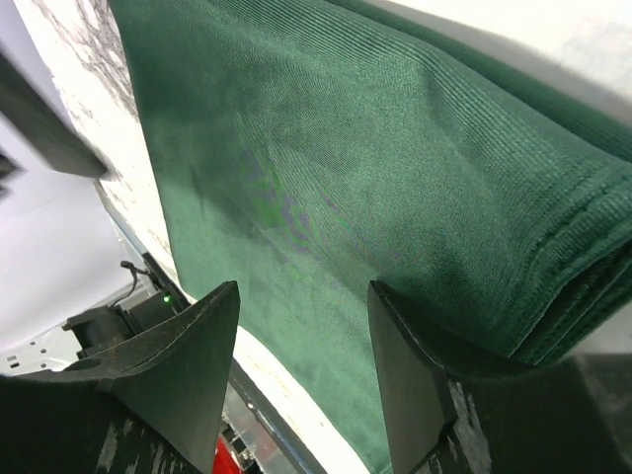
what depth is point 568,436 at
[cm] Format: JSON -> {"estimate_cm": 3.7}
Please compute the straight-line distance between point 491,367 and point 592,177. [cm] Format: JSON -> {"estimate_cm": 3.9}
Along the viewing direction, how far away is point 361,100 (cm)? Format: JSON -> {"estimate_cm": 10.7}
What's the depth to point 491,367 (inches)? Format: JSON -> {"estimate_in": 2.7}
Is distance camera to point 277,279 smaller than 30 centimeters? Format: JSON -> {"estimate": true}
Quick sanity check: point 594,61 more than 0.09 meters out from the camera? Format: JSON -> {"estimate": false}
